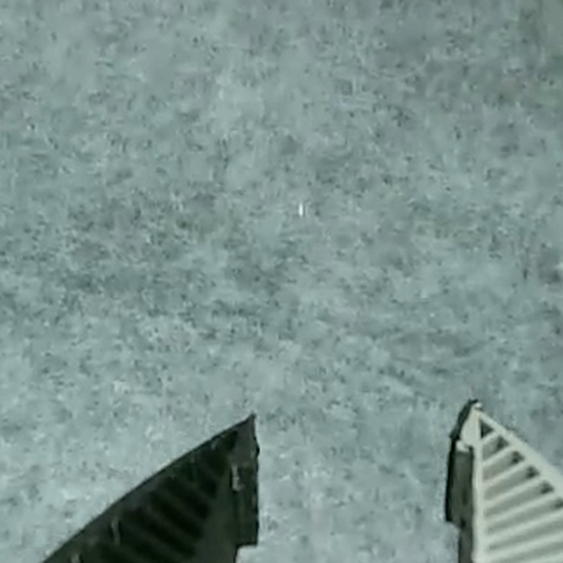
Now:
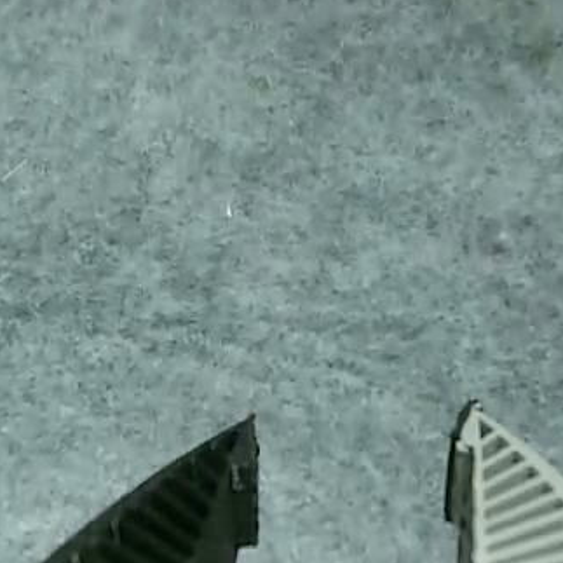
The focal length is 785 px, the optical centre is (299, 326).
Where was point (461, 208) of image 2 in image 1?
[525, 233]
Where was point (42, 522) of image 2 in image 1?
[85, 492]
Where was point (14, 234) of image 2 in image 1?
[87, 206]
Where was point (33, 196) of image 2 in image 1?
[110, 170]
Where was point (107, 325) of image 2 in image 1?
[169, 306]
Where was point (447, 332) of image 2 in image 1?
[497, 352]
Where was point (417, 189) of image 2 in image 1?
[485, 210]
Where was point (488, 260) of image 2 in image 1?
[545, 288]
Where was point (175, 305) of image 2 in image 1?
[238, 295]
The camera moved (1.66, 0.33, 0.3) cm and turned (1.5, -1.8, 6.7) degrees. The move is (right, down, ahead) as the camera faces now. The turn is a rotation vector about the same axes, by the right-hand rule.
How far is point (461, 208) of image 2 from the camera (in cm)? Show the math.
Match in image 1: (525, 233)
Lens distortion: small
With the camera's turn undone = (525, 233) rotated by (-1.5, 1.8, -6.7) degrees = (540, 226)
Parallax in x = 540 - 461 = 79 px
Pixels from centre = 540 - 299 = 241 px
Depth = (focal length × move right - pixels from centre × move ahead) / parallax = (785 × 1.66 - 241 × 0.3) / 79 = (1303.1 - 72.3) / 79 = 1230.8 / 79 = 15.6 cm
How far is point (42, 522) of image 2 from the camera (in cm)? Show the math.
Match in image 1: (85, 492)
Lens distortion: small
With the camera's turn undone = (85, 492) rotated by (-1.5, 1.8, -6.7) degrees = (132, 535)
Parallax in x = 132 - 42 = 90 px
Pixels from centre = 132 - 299 = -167 px
Depth = (focal length × move right - pixels from centre × move ahead) / parallax = (785 × 1.66 - (-167) × 0.3) / 90 = (1303.1 - (-50.1)) / 90 = 1353.2 / 90 = 15.0 cm
